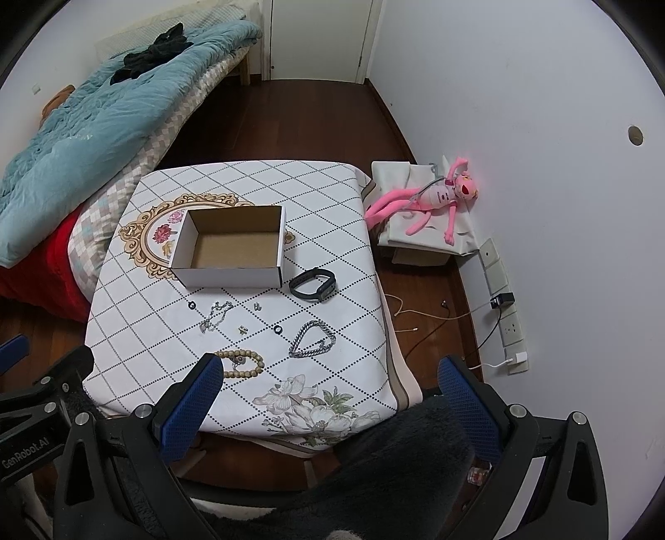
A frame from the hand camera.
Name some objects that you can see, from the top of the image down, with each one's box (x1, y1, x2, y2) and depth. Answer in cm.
- pink plush toy: [364, 157, 478, 245]; 84.1 cm
- white cardboard box: [169, 206, 286, 288]; 44.9 cm
- black smart watch: [289, 268, 336, 302]; 40.5 cm
- black power adapter: [490, 292, 515, 309]; 61.5 cm
- silver chain bracelet: [200, 301, 234, 334]; 38.1 cm
- silver chain bracelet: [289, 320, 336, 358]; 38.7 cm
- wooden bead bracelet: [215, 349, 265, 378]; 36.5 cm
- white charger plug: [506, 351, 528, 366]; 55.1 cm

